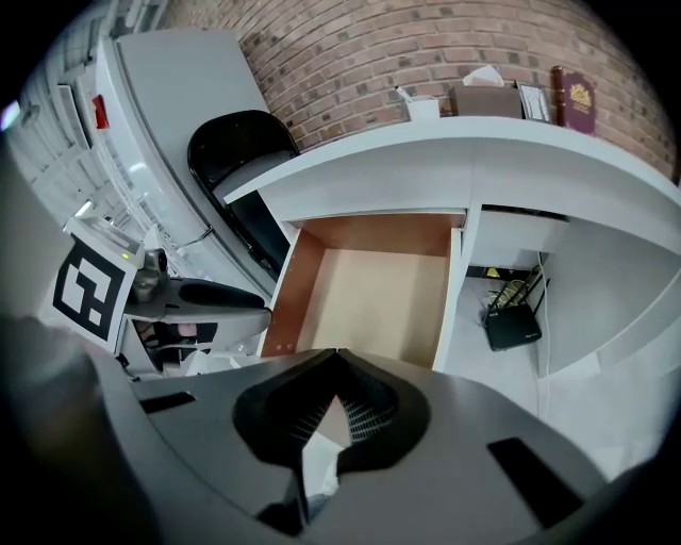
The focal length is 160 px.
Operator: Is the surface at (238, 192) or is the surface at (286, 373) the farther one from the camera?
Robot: The surface at (238, 192).
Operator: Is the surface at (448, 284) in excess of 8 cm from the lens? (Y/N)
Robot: Y.
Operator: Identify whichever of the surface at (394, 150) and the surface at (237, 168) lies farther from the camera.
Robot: The surface at (237, 168).
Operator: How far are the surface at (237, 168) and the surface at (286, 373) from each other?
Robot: 58.3 cm.
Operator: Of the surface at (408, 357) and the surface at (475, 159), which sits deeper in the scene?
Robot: The surface at (408, 357).
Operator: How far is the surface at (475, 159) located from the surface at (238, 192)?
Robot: 28.5 cm.
